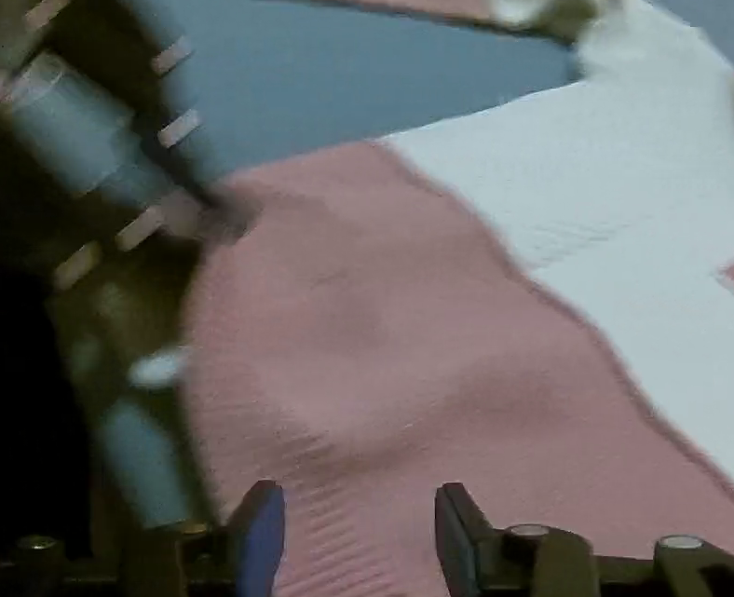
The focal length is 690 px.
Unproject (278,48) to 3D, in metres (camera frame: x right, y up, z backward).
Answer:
(-0.054, 0.156, -0.412)

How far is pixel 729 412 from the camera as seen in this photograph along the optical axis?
0.817ft

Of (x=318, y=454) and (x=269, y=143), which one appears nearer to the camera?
(x=318, y=454)

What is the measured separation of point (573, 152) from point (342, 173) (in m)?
0.131

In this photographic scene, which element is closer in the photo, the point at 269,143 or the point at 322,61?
the point at 269,143

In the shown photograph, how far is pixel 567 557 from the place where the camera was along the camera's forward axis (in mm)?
87

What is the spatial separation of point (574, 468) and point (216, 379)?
126mm

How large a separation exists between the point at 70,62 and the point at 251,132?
0.145 metres

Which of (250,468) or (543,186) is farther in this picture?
(543,186)

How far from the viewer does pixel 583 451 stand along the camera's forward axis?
229 mm

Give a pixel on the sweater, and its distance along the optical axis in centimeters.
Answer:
(385, 333), 25.6 centimeters

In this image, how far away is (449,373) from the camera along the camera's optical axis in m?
0.246

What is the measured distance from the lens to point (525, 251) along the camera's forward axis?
0.297 meters

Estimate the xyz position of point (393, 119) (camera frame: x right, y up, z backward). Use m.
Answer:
(0.014, 0.096, -0.366)

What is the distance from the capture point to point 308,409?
0.229 meters

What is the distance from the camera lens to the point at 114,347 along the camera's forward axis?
24.5 cm

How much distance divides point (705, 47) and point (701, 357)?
0.272 m

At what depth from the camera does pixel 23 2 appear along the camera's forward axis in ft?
0.577
